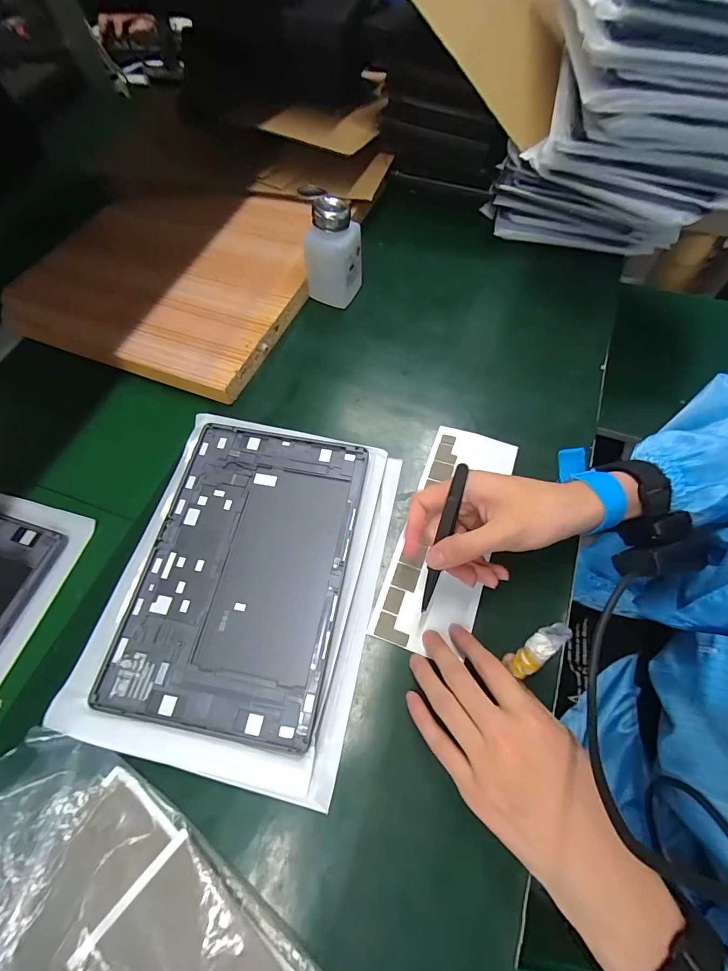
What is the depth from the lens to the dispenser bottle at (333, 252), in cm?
47.4
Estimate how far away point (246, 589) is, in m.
0.345
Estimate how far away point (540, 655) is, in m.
0.273
